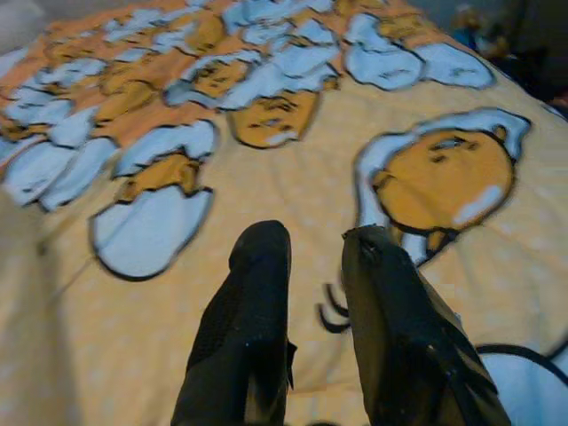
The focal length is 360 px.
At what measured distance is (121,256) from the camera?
1.155ft

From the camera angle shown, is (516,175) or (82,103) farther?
(82,103)

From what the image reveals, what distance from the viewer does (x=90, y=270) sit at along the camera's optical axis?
345 mm

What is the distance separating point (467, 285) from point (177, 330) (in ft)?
0.74

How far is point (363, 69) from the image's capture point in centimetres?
51.8

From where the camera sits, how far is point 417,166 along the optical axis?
0.35 meters

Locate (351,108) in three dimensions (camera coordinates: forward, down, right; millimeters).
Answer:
(452, -130, 82)

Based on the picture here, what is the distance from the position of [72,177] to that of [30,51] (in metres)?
0.76

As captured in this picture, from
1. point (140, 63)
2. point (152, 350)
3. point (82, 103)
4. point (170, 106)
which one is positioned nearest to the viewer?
point (152, 350)

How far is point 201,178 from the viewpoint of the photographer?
0.41 meters

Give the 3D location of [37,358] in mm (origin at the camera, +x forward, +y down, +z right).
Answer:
(266, 107, -182)

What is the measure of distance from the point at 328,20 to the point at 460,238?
1.850 ft

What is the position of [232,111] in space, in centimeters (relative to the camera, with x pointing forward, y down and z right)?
(50.5, -14.2, -7.3)

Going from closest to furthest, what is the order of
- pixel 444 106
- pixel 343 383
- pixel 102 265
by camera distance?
pixel 343 383 < pixel 102 265 < pixel 444 106

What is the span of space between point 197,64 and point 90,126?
0.748 ft

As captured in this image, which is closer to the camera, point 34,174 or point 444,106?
point 444,106

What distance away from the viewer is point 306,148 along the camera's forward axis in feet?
1.36

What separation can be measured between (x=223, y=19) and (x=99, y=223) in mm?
605

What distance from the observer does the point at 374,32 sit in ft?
2.01

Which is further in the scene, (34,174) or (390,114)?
(34,174)

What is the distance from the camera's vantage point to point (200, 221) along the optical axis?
366mm

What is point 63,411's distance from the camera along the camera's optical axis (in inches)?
9.91
